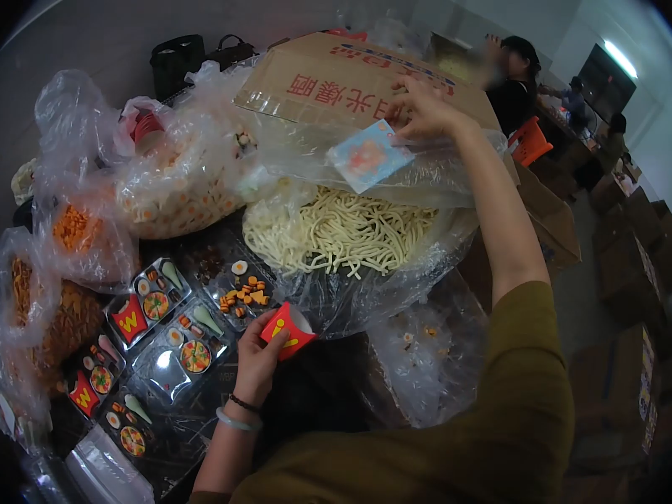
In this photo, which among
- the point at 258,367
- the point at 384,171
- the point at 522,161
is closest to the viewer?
the point at 258,367

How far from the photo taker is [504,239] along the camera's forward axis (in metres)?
0.261

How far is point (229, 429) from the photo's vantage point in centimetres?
26.6

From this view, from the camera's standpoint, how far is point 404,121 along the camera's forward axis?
0.382 meters

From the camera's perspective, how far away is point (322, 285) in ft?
1.592

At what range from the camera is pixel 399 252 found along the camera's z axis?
54.0 centimetres

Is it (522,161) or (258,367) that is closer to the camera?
(258,367)

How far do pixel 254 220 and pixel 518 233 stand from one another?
1.522 feet

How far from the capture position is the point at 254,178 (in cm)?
46.8

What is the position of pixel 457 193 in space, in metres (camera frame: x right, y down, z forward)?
(0.191, -0.092, 0.364)

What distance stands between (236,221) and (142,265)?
235 millimetres

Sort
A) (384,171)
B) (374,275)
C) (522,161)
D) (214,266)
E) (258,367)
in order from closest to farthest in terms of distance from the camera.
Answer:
(258,367), (384,171), (214,266), (374,275), (522,161)

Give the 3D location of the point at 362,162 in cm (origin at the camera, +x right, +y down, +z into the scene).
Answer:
(4.1, -13.9, 38.2)

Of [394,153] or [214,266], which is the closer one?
[394,153]

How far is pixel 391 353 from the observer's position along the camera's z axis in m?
0.649

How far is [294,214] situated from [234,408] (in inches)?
13.88

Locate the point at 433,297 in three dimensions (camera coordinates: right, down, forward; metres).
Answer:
(0.336, 0.155, 0.837)

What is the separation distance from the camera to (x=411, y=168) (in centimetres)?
36.0

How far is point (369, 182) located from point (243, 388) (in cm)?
34.6

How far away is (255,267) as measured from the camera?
488 millimetres

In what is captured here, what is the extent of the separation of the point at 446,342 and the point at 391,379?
304mm

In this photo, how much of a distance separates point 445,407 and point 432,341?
8.87 inches

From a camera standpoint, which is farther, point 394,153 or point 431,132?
point 394,153
